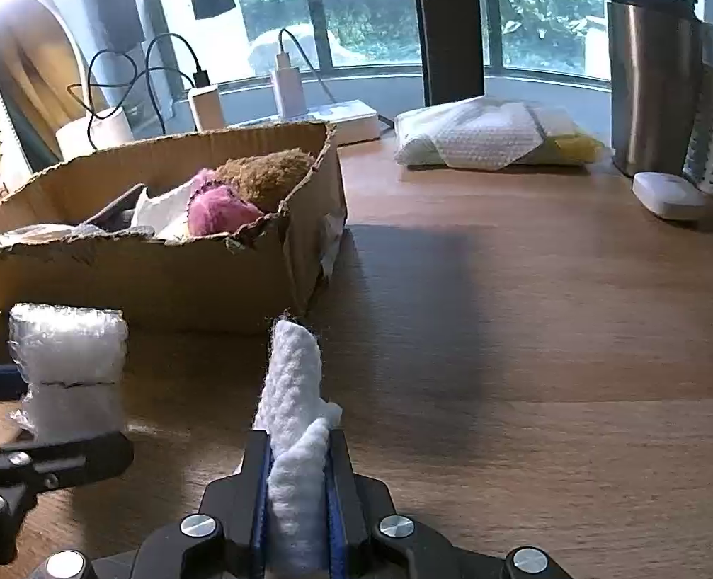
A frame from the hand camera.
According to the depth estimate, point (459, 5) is 411 millimetres from the camera.
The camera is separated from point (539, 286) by 224 millimetres.
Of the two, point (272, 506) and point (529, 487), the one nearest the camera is point (272, 506).
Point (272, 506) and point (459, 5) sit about 514 millimetres from each other.
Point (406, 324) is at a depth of 211 millimetres.
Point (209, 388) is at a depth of 188 millimetres.
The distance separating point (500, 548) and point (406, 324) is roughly 115 millimetres.
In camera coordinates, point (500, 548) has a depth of 122 millimetres.
